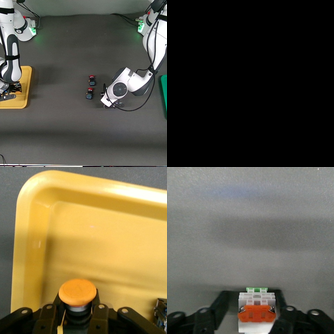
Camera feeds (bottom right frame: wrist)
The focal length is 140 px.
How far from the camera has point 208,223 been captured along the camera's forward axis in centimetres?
12.8

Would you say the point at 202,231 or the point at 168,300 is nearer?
the point at 202,231

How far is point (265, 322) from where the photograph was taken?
12.7 cm

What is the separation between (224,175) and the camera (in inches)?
4.45

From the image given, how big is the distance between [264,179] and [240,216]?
0.037 meters

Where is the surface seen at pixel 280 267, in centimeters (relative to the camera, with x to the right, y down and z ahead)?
(3.2, 1.8, 13.9)

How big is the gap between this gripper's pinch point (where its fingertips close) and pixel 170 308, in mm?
96

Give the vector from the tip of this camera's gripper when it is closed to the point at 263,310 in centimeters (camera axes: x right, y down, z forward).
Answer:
(1.0, -0.8, -3.9)

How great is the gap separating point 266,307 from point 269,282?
2.9 centimetres

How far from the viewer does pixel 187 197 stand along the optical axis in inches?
4.75

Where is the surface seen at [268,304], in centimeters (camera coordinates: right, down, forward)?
(1.8, 5.3, 13.0)

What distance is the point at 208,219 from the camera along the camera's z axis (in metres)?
0.126

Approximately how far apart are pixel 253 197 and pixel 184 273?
0.106 metres

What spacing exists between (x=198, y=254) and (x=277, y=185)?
0.099 meters

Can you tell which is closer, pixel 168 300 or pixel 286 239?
pixel 286 239

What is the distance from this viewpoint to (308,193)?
0.113 m

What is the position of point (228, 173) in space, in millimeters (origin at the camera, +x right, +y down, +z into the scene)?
(-18, -64, 112)

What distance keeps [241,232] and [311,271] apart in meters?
0.084

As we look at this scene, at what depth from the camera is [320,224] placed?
12.2cm

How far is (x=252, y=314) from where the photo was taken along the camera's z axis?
12.6 centimetres

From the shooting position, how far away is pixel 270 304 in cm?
13.1

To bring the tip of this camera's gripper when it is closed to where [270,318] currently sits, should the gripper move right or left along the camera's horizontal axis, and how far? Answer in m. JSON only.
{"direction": "right", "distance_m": 0.018}
